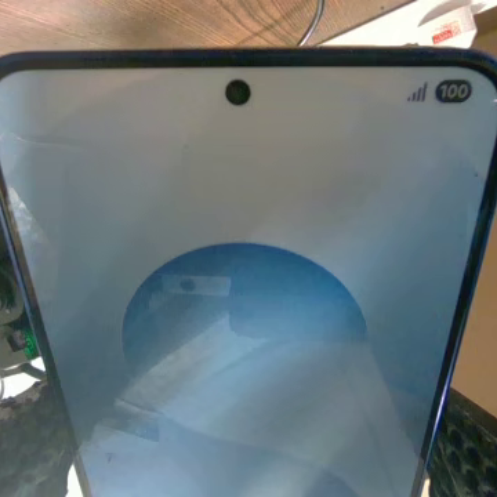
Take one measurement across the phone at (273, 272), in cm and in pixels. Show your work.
Physical size ~ 7.5 cm
Opposite edges: (17, 272), (476, 272)
Size in pixels = 476 - 17 = 459 px
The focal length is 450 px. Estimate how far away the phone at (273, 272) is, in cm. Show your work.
Distance = focal length * physical size / size in pixels = 450 * 7.5 / 459 = 7.4 cm
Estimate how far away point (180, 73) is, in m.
0.061
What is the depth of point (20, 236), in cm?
7.1
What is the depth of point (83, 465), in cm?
9.2
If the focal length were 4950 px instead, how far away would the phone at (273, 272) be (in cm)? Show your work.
Distance = focal length * physical size / size in pixels = 4950 * 7.5 / 459 = 80.9 cm
